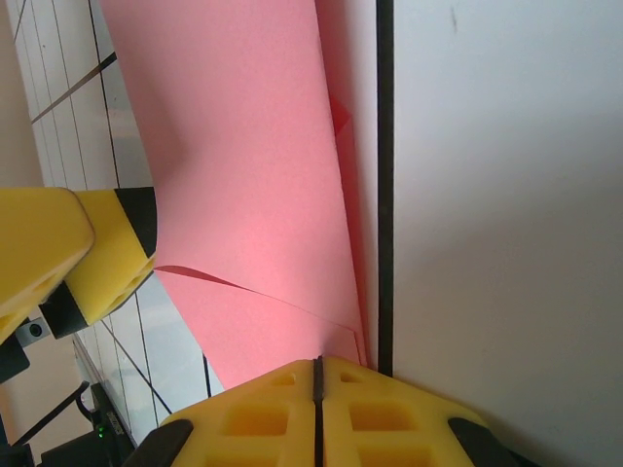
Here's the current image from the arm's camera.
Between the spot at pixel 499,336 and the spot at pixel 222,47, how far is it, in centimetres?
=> 9.0 cm
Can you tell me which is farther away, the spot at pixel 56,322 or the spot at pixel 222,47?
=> the spot at pixel 56,322
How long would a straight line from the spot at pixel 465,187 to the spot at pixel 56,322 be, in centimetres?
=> 16.3 cm
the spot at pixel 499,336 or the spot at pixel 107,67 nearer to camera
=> the spot at pixel 499,336
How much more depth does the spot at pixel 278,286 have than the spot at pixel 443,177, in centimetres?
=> 3.7 cm
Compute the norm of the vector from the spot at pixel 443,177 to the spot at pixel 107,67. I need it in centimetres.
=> 20.3 cm
